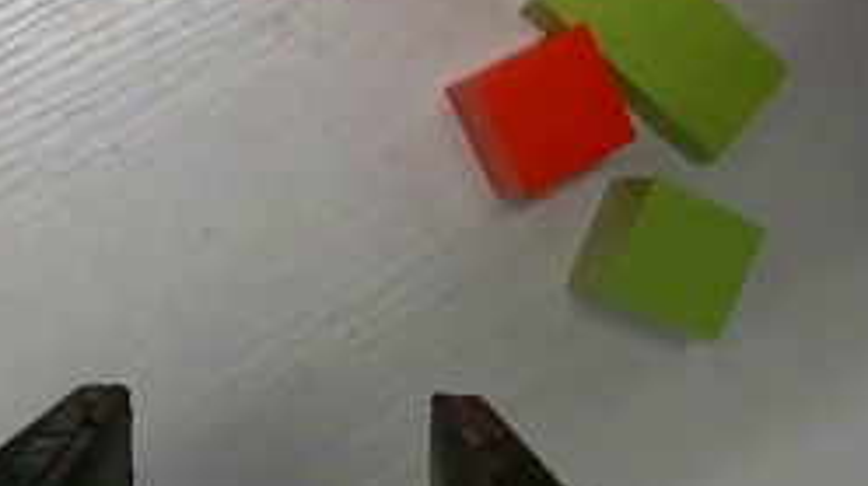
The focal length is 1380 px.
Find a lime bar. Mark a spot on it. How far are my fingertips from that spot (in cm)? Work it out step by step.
Where the fingertips would meet: at (274, 423), depth ≈ 14.9 cm
Lime bar: at (666, 256), depth ≈ 26.6 cm
Ahead = object depth - fingertip depth = 26.6 - 14.9 = 11.7 cm
Right of the fingertips ≈ 7.2 cm
Down from the fingertips ≈ -1.9 cm
Straight-line distance = √(ahead² + right² + down²) = √(11.7² + 7.2² + (-1.9)²) = 13.9 cm
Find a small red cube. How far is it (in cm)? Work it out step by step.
Position in the image: (540, 113)
Edges: (474, 149), (615, 79)
Size in the image = √((615 - 474)² + (149 - 79)²) = 157 px
Real size ≈ 3.0 cm
Depth = focal length · real size / size in the image = 1380 · 3.0 / 157 = 26.4 cm
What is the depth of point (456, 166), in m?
0.28
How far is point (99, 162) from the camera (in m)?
0.27
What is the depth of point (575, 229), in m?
0.29
